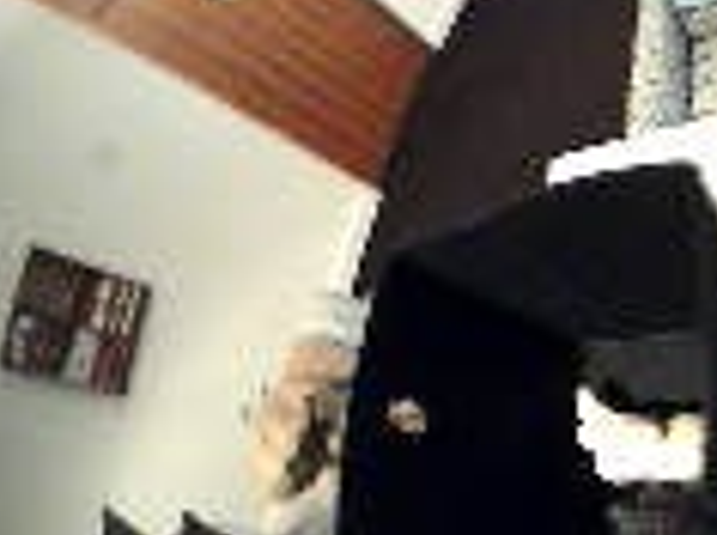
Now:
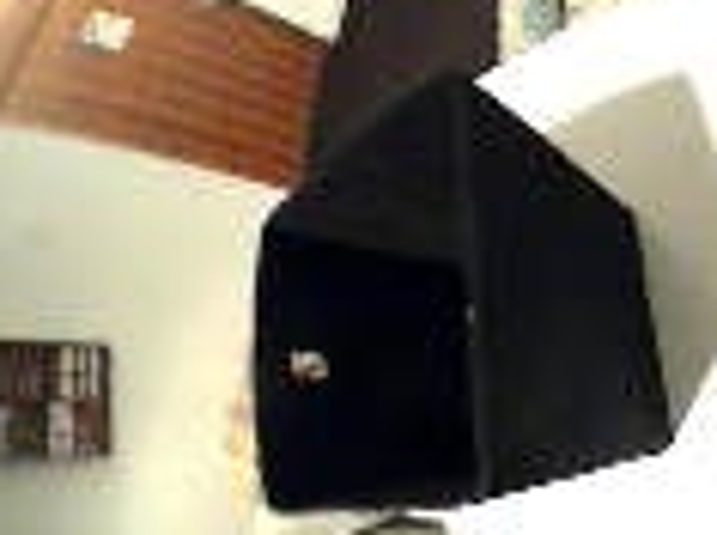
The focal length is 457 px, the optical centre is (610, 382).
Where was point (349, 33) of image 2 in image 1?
[455, 44]
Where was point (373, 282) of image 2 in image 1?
[488, 339]
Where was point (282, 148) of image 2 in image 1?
[368, 141]
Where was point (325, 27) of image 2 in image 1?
[433, 31]
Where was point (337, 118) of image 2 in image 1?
[426, 127]
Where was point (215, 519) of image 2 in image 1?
[215, 485]
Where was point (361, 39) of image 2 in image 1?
[465, 53]
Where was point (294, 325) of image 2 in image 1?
[400, 367]
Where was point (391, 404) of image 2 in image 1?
[481, 474]
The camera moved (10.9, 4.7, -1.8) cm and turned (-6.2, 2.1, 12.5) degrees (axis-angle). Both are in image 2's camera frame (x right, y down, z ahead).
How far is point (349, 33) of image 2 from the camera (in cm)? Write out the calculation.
In image 1: (455, 44)
Lens distortion: too large to triangulate
Depth ~ 240.0 cm
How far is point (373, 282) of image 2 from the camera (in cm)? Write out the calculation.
In image 1: (488, 339)
Lens distortion: too large to triangulate
Depth ~ 46.7 cm
